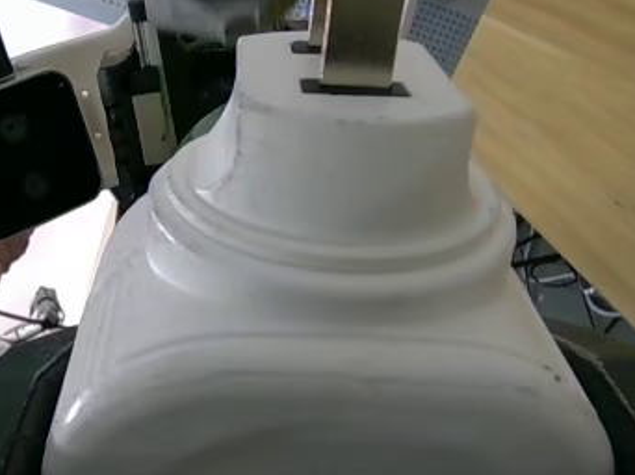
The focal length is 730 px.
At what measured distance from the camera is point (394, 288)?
66mm

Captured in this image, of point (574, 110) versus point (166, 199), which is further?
point (574, 110)

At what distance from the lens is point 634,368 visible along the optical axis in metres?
0.079

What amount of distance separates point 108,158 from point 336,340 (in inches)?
6.04

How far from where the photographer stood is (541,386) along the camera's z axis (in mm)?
67

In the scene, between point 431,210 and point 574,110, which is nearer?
point 431,210

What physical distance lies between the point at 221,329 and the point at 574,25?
1.765 feet

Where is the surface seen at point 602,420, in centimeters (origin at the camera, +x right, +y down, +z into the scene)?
(2.9, 1.9, 7.6)

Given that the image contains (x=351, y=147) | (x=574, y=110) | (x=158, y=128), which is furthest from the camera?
(x=574, y=110)

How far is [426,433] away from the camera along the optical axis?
0.065 metres

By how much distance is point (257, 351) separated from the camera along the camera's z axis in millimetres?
63

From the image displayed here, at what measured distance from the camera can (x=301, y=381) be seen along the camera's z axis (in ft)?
0.206

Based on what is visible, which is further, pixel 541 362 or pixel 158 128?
pixel 158 128

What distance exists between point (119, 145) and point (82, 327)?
5.35 inches

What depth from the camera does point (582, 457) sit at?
2.68 inches

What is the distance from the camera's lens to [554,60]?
551 mm

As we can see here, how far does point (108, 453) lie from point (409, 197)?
0.035 metres

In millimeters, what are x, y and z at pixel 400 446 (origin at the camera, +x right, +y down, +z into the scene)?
(7, 19, 66)

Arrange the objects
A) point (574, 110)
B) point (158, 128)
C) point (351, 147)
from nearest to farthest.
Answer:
point (351, 147) → point (158, 128) → point (574, 110)

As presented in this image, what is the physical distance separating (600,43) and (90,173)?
0.407m

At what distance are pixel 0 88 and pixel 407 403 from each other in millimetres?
160

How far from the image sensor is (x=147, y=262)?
7.4 cm

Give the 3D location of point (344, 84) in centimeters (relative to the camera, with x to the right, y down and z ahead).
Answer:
(0.2, -1.4, 6.9)
